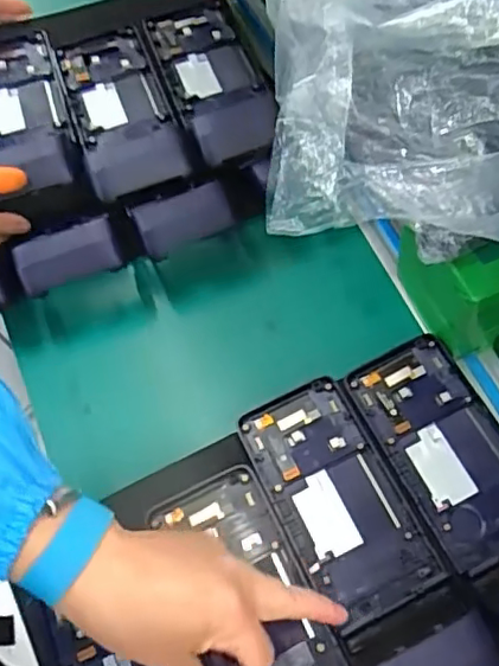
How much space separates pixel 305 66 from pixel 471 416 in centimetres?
25.9

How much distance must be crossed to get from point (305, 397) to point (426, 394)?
0.292 feet

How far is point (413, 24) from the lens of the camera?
1.095ft

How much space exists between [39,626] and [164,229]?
286 millimetres

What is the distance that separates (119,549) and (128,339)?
257 mm

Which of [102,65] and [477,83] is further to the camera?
[102,65]

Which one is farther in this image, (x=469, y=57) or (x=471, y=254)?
(x=471, y=254)

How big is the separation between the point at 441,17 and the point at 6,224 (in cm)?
36.4

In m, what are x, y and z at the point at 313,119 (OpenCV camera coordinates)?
(0.039, -0.127, 0.400)

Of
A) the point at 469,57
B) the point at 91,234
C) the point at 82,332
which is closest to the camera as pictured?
the point at 469,57

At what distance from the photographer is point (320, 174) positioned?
40.5 centimetres

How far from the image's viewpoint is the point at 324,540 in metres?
0.432

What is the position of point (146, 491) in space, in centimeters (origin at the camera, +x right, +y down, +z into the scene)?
(-7.1, 11.2, 47.1)

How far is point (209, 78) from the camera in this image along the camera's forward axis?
0.615m

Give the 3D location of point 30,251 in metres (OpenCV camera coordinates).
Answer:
(-0.160, -0.059, 0.511)

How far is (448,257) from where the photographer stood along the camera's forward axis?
1.353 feet

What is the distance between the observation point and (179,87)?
0.611 metres

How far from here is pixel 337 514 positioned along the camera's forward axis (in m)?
0.441

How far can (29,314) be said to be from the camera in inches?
21.62

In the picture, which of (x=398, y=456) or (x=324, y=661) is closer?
(x=324, y=661)

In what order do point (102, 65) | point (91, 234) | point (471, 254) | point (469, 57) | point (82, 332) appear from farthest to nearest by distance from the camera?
point (102, 65) → point (82, 332) → point (91, 234) → point (471, 254) → point (469, 57)

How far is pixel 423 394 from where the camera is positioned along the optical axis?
18.71 inches

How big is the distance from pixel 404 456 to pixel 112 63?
1.463ft
